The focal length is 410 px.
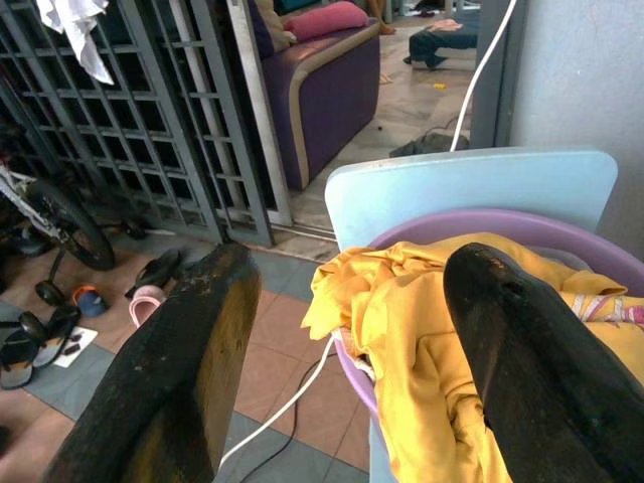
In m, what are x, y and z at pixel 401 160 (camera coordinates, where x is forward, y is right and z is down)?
(0.542, 0.103, -0.105)

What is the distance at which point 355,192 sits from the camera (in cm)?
55.0

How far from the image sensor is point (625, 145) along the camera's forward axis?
31.55 inches

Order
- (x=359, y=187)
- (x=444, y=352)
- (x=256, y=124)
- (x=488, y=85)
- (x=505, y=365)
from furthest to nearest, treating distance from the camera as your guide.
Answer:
(x=256, y=124) > (x=488, y=85) > (x=359, y=187) > (x=444, y=352) > (x=505, y=365)

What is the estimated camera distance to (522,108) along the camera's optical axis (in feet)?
2.766

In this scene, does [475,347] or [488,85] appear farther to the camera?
[488,85]

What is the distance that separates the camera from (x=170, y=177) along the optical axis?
139.0 centimetres

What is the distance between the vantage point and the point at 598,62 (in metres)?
0.743

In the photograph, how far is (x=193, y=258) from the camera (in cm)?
140.8

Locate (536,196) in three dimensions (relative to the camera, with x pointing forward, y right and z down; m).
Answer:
(0.529, 0.276, -0.056)

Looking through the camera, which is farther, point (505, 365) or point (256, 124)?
point (256, 124)

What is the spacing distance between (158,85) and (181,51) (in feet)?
0.366

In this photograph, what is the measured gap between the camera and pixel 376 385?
0.309 metres

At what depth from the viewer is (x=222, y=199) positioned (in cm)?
136.2

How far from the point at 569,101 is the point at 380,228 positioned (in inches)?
20.82

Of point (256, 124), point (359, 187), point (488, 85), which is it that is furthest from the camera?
point (256, 124)

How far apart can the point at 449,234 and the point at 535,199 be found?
0.126 metres

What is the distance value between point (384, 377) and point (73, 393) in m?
1.079

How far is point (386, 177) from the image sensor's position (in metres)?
0.537

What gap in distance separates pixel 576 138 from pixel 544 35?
21.6cm

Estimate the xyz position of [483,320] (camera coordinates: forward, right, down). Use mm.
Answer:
(83, 32, 16)

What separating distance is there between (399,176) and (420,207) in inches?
2.07

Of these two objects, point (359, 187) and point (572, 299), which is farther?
point (359, 187)
